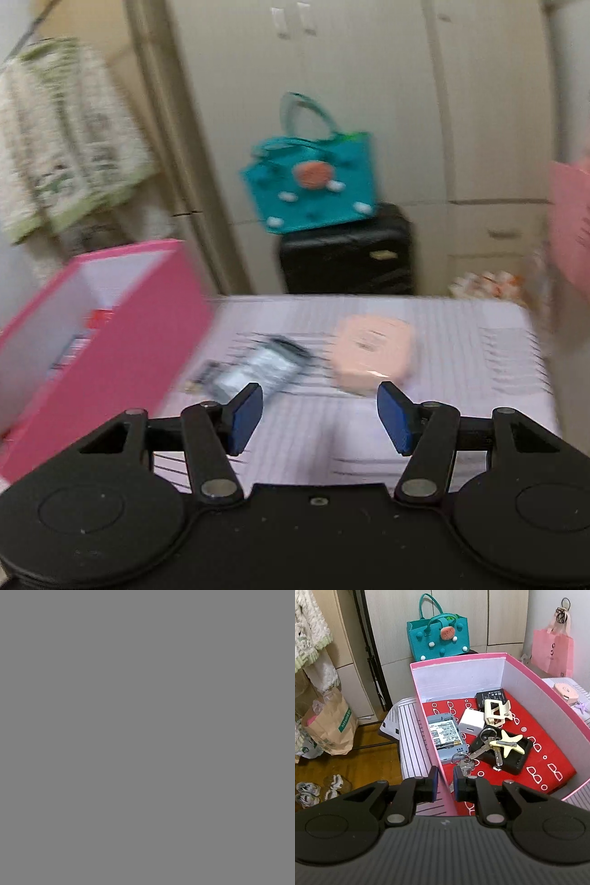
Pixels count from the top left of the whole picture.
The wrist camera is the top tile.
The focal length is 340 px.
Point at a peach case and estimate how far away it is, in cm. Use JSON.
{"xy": [373, 347], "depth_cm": 28.2}
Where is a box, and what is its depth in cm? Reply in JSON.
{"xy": [96, 341], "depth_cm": 22.8}
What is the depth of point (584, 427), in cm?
65.6
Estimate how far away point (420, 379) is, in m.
0.279
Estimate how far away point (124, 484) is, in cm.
5.2
